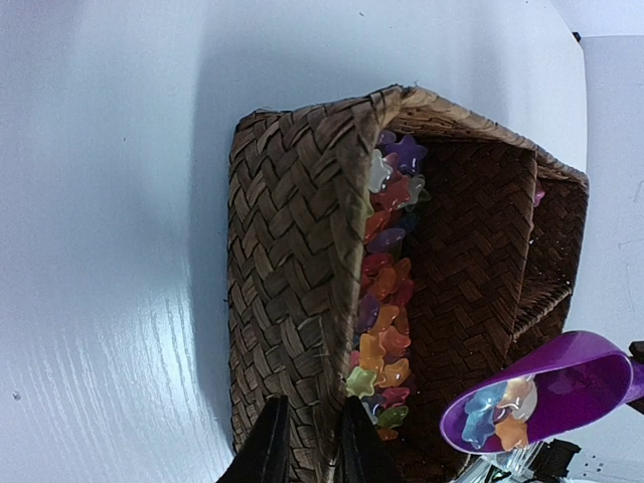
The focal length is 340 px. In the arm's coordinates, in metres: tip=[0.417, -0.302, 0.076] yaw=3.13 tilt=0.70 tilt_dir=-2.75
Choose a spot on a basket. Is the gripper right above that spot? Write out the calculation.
Basket: pixel (309, 231)
Spot straight below the gripper: (311, 412)
Gap right in the picture ≈ 0.007 m
Gap up in the picture ≈ 0.052 m
Picture right, in the arm's axes = (cos(yaw), sin(yaw)) = (cos(3.13), sin(3.13)) = (-1.000, 0.012)
Picture up, in the arm's axes = (-sin(yaw), cos(yaw)) = (-0.012, -1.000)
Move = gap right × picture right + gap up × picture up = 0.007 × (-1.000, 0.012) + 0.052 × (-0.012, -1.000) = (-0.008, -0.052) m
Goal = tip + move = (0.417, -0.302) + (-0.008, -0.052) = (0.409, -0.354) m
Length of the move = √((-0.008)² + (-0.052)²) = 0.053 m
Lined up (within 0.02 m)? 0.053 ≥ 0.02, so no
